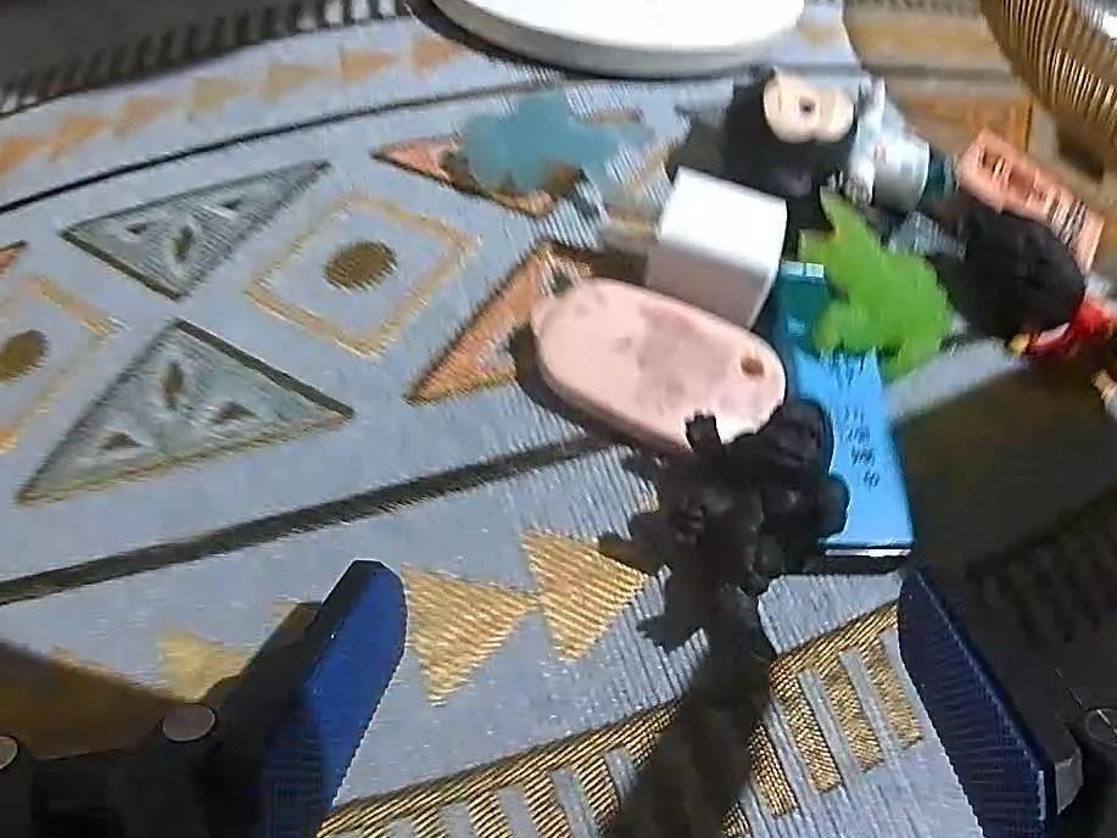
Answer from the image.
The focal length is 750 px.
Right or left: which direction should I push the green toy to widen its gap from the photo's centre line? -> right
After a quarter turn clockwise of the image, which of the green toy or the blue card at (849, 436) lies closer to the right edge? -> the green toy
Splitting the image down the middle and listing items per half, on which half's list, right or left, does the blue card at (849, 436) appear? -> right
